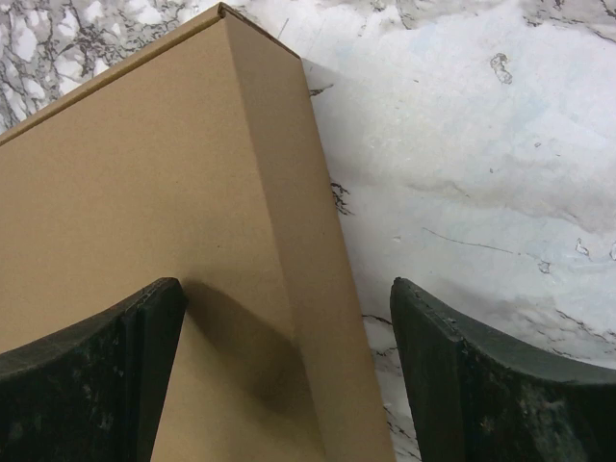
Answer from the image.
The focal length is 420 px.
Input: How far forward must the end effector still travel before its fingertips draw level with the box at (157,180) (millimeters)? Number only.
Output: 34
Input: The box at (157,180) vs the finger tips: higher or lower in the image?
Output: higher
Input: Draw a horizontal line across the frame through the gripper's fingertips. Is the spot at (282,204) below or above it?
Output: above
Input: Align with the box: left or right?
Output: left
